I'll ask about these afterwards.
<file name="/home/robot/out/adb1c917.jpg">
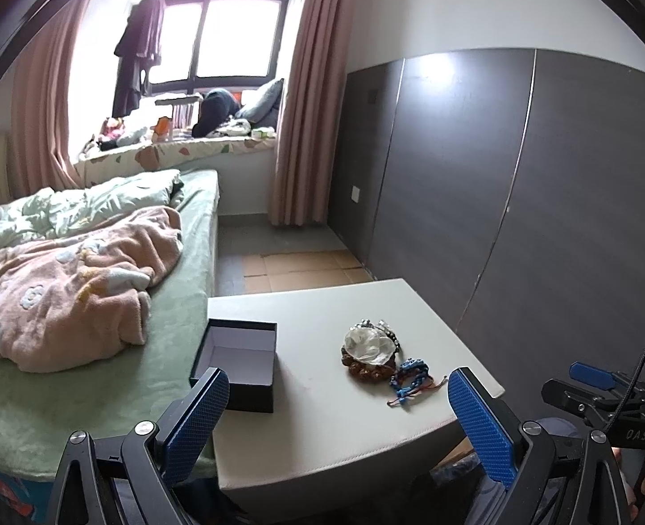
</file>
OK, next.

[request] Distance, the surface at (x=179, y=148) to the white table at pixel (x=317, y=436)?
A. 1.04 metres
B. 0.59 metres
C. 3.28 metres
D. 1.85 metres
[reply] D. 1.85 metres
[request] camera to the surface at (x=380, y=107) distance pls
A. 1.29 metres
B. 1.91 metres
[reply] A. 1.29 metres
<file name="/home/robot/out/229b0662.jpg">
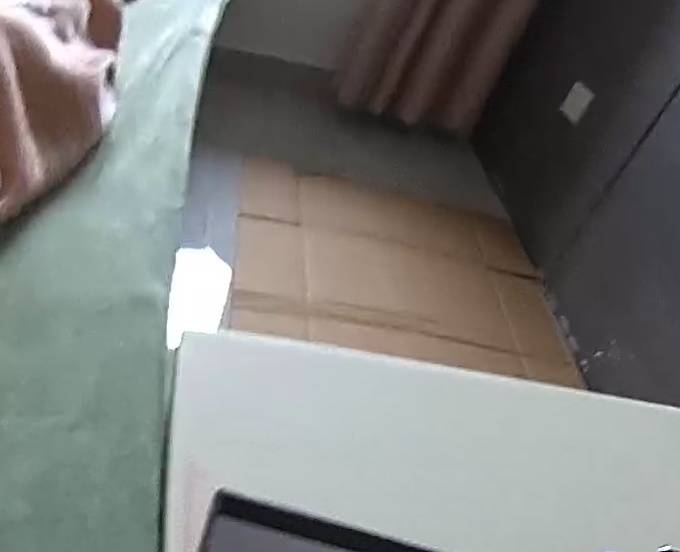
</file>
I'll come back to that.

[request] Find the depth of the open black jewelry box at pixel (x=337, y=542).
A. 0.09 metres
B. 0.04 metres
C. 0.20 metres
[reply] C. 0.20 metres
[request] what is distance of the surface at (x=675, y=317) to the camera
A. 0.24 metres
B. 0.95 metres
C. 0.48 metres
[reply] B. 0.95 metres
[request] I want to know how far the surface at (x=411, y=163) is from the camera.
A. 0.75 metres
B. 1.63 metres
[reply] B. 1.63 metres
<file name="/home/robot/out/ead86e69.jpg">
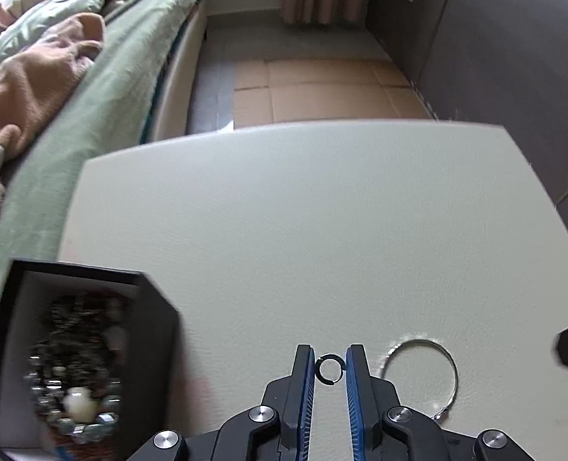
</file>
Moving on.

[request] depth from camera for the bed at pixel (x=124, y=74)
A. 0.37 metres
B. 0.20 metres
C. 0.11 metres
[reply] A. 0.37 metres
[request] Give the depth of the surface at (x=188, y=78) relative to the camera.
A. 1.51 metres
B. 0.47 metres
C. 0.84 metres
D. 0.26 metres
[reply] C. 0.84 metres
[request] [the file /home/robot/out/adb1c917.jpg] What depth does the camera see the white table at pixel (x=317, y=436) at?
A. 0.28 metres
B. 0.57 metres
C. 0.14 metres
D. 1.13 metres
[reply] A. 0.28 metres
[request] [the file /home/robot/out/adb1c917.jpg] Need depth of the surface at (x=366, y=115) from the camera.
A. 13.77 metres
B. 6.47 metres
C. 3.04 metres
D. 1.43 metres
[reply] D. 1.43 metres
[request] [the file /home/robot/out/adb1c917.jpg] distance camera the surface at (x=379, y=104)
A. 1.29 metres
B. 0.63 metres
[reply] A. 1.29 metres
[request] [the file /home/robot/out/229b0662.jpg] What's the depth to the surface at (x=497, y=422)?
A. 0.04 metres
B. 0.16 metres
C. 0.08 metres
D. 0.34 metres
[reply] D. 0.34 metres
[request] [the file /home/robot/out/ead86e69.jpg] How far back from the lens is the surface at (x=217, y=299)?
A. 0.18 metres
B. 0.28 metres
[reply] A. 0.18 metres
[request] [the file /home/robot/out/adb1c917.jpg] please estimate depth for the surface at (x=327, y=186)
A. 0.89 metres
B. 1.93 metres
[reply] B. 1.93 metres
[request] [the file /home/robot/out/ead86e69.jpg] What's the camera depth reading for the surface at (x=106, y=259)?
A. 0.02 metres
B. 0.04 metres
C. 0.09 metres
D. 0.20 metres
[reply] D. 0.20 metres
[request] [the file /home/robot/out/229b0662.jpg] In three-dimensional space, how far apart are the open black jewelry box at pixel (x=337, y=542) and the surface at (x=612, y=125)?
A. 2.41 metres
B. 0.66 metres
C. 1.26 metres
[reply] C. 1.26 metres
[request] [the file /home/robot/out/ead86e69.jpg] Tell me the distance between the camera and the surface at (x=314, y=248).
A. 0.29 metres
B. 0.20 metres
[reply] B. 0.20 metres
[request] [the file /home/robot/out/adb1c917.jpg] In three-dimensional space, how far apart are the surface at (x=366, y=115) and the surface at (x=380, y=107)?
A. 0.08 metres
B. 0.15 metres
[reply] B. 0.15 metres
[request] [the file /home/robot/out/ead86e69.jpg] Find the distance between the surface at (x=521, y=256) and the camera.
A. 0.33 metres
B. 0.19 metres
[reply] B. 0.19 metres
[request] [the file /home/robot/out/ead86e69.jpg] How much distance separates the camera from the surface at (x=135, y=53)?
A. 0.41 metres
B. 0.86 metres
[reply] A. 0.41 metres
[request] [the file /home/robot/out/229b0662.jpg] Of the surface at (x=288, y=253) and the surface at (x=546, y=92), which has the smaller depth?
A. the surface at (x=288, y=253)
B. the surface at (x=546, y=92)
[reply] A. the surface at (x=288, y=253)
